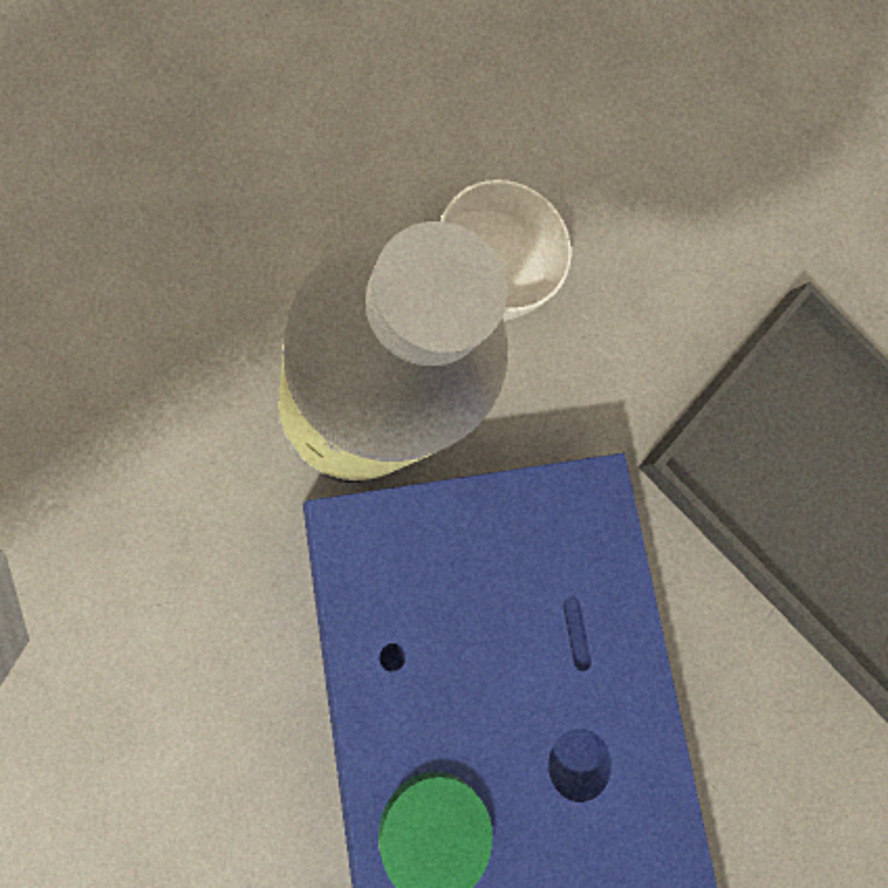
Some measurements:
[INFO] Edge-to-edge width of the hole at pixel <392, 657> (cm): 1
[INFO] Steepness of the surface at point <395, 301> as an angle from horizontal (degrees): 0
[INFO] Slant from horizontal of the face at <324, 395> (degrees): 59
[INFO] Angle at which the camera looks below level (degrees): 74
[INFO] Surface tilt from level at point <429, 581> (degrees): 0
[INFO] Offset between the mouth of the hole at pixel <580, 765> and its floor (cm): 1
